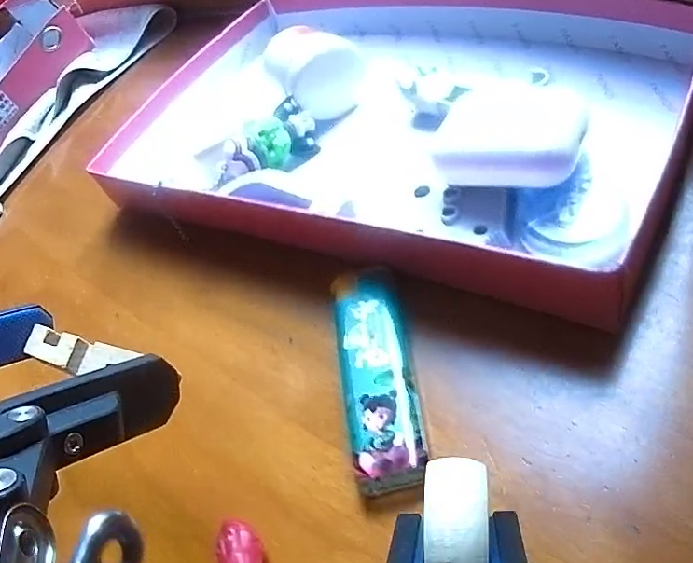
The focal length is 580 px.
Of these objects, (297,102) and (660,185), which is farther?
(297,102)

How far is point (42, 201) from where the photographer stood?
0.38 meters

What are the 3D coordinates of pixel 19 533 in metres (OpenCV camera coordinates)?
(-0.055, 0.037, 0.076)

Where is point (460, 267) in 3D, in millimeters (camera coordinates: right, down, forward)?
(35, -5, 177)

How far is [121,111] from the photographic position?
0.42m

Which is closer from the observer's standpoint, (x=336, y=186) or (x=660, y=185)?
(x=660, y=185)

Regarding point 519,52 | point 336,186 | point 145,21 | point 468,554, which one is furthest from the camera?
point 145,21

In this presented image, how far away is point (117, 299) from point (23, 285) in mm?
108

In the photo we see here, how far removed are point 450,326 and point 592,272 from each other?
5.8 cm

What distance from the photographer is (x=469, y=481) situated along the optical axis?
0.331ft

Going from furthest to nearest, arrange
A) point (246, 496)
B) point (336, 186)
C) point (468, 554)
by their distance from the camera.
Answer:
point (336, 186) → point (246, 496) → point (468, 554)

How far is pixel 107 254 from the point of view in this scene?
0.30m

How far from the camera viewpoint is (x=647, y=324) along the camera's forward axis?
16.3 cm

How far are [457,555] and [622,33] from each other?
257 mm

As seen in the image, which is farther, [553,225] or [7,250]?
[7,250]

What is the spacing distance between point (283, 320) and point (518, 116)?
0.11 metres

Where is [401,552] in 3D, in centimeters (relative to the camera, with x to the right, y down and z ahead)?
(0.9, 5.0, 9.7)

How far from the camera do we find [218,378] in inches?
8.39

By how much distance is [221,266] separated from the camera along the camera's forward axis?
251mm

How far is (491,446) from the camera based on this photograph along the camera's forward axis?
0.520ft

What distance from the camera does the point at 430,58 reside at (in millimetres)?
293

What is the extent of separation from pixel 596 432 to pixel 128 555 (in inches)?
5.13

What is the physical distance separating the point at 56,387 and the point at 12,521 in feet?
0.15
